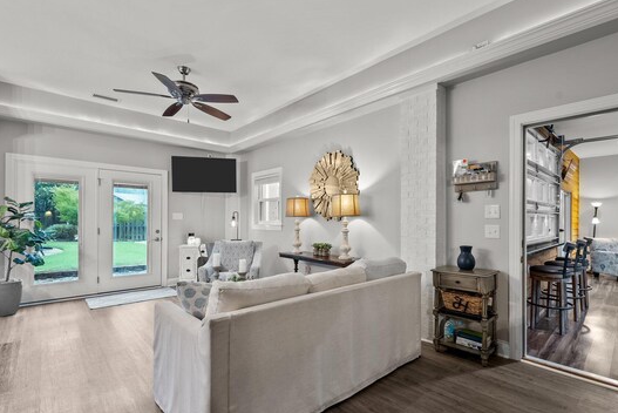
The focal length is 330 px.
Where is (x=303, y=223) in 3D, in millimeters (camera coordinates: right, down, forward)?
(-72, 275, 5295)

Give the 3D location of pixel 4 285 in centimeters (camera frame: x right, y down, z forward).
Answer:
(-382, 101, 446)

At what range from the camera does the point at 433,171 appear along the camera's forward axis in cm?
327

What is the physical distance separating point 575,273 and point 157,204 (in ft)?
20.9

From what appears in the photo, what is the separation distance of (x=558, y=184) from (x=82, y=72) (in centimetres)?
738

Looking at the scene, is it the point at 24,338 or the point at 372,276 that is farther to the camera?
the point at 24,338

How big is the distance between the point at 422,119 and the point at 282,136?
2614 mm

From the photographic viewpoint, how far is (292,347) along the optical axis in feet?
6.35

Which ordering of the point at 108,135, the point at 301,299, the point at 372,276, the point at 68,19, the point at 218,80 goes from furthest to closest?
1. the point at 108,135
2. the point at 218,80
3. the point at 68,19
4. the point at 372,276
5. the point at 301,299

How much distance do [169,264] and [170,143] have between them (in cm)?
221

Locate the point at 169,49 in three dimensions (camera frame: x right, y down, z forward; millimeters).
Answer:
(-1443, -1635, 3645)

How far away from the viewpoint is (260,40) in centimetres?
342

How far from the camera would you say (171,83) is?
11.1 ft

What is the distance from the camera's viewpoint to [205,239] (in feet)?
22.4

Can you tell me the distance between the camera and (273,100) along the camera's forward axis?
5139mm

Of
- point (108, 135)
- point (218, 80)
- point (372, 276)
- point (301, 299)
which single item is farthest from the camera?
point (108, 135)

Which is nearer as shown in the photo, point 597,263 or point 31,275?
point 31,275

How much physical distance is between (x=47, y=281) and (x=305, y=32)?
16.9 feet

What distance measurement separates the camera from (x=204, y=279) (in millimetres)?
4906

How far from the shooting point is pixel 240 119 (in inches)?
240

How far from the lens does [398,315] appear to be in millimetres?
2697

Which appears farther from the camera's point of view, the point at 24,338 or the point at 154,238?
the point at 154,238

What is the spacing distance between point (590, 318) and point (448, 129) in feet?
9.51
